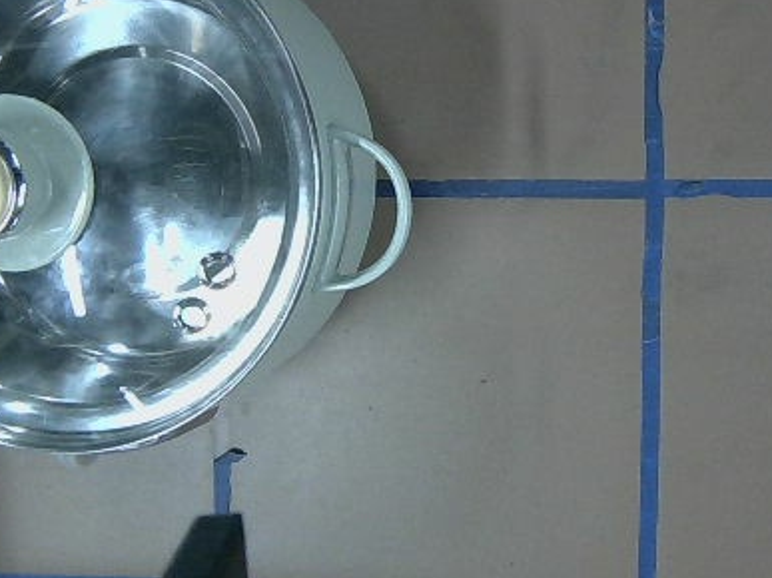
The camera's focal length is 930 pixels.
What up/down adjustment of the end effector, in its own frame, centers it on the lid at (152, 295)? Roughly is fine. Move 0.03 m down.
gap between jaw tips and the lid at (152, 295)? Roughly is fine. 0.38 m away.
